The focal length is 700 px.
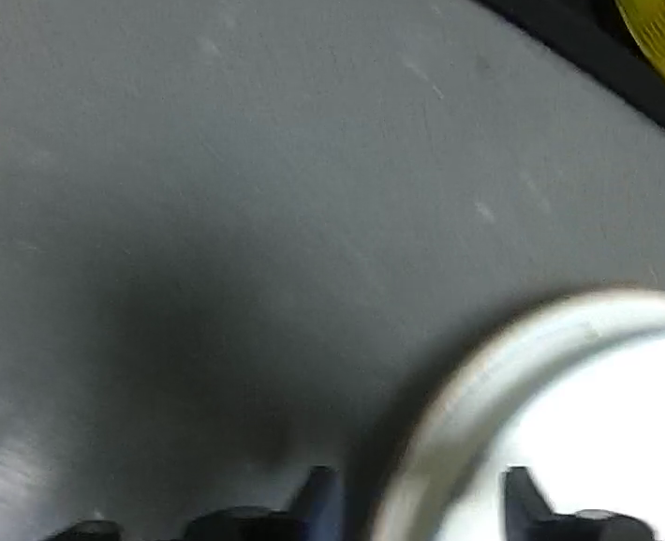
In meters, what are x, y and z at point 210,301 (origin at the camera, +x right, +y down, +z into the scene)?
(-0.040, 0.010, 0.226)

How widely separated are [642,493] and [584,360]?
4.8 centimetres

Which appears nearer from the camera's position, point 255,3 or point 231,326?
point 231,326

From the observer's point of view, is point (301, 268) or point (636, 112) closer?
point (301, 268)

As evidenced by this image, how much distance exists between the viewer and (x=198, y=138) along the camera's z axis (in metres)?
0.240

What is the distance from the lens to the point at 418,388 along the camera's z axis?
23.3 cm

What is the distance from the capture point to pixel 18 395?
8.04 inches

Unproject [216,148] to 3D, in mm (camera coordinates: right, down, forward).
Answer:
(-41, -42, 240)

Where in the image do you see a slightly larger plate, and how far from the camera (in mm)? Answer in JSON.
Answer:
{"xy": [478, 386], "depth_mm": 184}

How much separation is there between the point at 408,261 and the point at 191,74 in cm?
10.4

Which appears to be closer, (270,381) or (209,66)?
(270,381)

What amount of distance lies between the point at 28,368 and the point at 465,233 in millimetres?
159

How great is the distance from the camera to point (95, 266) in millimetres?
220

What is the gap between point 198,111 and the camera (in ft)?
0.795

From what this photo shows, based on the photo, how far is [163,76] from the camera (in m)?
0.243

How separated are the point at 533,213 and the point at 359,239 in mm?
71

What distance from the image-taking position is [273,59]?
254 mm

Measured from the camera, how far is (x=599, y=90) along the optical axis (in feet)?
0.940
